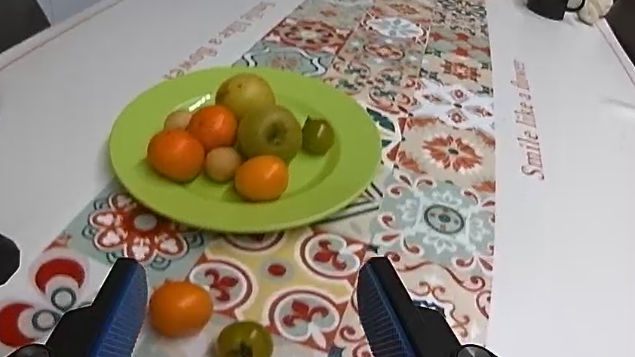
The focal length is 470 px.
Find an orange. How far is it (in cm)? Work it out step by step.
Position in the image: (259, 179)
Edges: (234, 177), (288, 177)
Span in pixels = 288 - 234 = 54 px
Real span: about 3.8 cm
Distance = focal length * real span / span in pixels = 470 * 3.8 / 54 = 33.1 cm
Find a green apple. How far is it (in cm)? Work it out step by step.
Position in the image: (268, 130)
Edges: (237, 133), (301, 133)
Span in pixels = 301 - 237 = 64 px
Real span: about 4.7 cm
Distance = focal length * real span / span in pixels = 470 * 4.7 / 64 = 34.5 cm
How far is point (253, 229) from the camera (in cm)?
29.1
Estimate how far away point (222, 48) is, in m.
0.554
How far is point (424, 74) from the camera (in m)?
0.515
